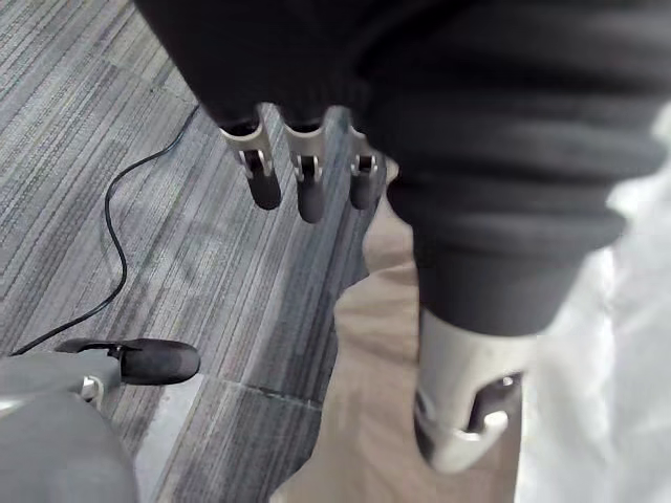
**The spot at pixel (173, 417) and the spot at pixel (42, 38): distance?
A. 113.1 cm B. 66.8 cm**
B. 66.8 cm

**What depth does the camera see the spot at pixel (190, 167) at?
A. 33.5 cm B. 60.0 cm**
B. 60.0 cm

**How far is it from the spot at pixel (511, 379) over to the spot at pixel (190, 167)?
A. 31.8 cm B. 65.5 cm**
B. 65.5 cm

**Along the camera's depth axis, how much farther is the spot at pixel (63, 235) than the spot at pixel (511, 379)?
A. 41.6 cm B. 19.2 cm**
A. 41.6 cm

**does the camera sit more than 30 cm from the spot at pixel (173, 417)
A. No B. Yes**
B. Yes

